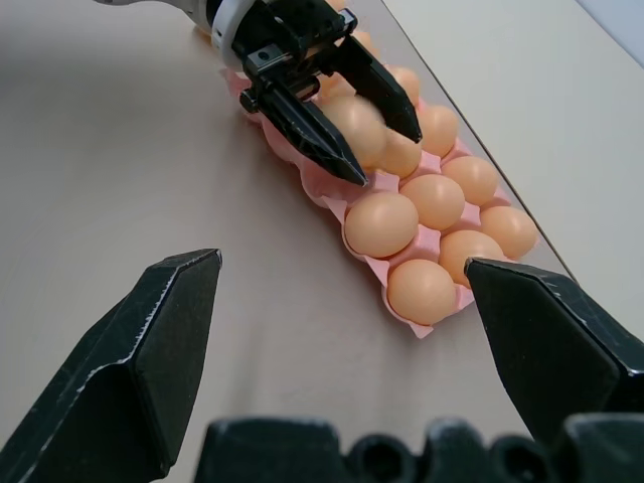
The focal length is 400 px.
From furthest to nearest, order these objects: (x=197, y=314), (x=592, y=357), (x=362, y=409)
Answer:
(x=362, y=409)
(x=197, y=314)
(x=592, y=357)

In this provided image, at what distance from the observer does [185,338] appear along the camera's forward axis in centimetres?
7.6

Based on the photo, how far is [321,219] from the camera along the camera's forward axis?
276mm

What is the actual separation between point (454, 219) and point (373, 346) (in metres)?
0.097

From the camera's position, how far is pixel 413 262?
0.777ft

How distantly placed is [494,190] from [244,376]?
21.0 centimetres

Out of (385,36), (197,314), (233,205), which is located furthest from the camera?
(385,36)

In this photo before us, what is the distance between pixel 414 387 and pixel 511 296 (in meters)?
0.167

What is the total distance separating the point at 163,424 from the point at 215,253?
43 mm

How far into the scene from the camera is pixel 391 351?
0.240m

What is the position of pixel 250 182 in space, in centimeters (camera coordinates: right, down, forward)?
(-4.6, -3.9, 27.3)

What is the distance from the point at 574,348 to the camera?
6.5cm

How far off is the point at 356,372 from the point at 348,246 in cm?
7.5

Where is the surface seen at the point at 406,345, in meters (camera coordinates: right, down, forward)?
(0.054, 0.065, 0.244)

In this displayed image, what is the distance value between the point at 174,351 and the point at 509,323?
0.220 feet

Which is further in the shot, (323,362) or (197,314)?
(323,362)

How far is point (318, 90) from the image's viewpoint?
0.258m

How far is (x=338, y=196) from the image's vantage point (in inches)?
9.66

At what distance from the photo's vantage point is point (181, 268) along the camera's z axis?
77mm

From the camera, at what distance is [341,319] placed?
241mm

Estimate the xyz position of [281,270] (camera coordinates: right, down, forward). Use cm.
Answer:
(-2.2, 1.9, 24.6)

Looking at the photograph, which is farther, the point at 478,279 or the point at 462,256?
the point at 462,256

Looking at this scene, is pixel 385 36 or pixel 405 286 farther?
pixel 385 36
